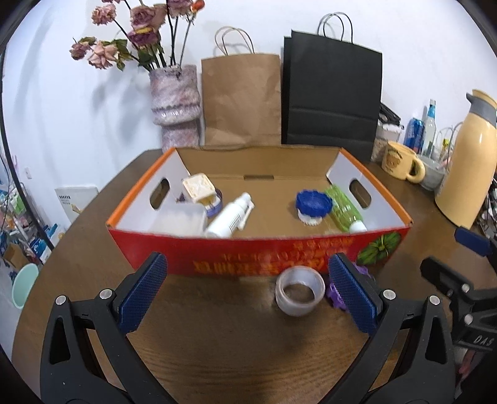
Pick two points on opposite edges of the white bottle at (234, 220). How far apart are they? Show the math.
True size ≈ 3.7 cm
Opposite edges: (222, 210), (243, 228)
Size in the image = √((243 − 222)² + (228 − 210)²) = 28 px
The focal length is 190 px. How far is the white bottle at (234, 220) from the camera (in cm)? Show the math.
Distance from the camera = focal length × true size ÷ size in the image = 190 × 3.7 ÷ 28 = 25.1 cm
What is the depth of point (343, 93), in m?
0.366
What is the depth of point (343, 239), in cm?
15.2
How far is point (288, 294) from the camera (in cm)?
17.3
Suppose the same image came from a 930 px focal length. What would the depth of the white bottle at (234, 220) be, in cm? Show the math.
Distance from the camera = focal length × true size ÷ size in the image = 930 × 3.7 ÷ 28 = 122.9 cm
